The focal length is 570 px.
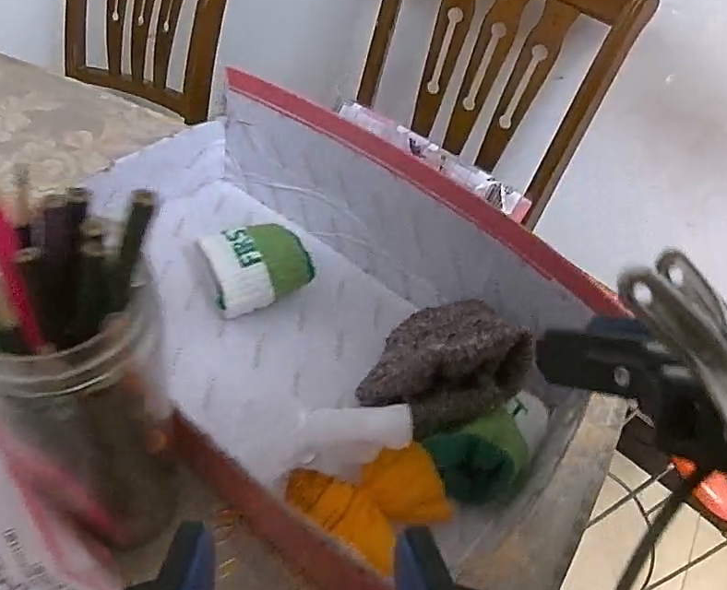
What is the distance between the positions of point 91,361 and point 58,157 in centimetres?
33.8

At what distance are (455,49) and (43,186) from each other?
2.303ft

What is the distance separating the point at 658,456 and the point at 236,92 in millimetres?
1294

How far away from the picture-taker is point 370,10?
100.6cm

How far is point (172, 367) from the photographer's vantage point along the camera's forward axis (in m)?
0.27

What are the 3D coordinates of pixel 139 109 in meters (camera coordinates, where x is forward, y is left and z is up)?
(0.454, 0.190, 0.171)

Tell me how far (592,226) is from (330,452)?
91.8cm

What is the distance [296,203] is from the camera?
1.181 ft

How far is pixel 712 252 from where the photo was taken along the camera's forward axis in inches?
35.44

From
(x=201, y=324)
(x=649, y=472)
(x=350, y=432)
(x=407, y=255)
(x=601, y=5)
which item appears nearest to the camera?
(x=350, y=432)

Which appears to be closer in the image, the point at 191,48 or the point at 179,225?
the point at 179,225

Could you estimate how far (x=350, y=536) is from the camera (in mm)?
206

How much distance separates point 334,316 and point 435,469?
0.11m

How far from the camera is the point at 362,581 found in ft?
0.60

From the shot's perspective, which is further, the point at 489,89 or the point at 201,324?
the point at 489,89

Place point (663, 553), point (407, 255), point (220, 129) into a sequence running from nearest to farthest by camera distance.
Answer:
point (407, 255)
point (220, 129)
point (663, 553)

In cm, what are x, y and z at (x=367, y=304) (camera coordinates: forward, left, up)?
(33.0, -0.2, -0.6)

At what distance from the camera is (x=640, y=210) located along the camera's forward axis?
94.1cm

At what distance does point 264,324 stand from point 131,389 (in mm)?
160

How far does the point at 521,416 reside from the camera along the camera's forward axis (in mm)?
247

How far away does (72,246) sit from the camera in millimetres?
141

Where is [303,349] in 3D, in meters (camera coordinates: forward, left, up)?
(0.296, 0.032, -0.029)

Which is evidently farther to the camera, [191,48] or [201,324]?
[191,48]
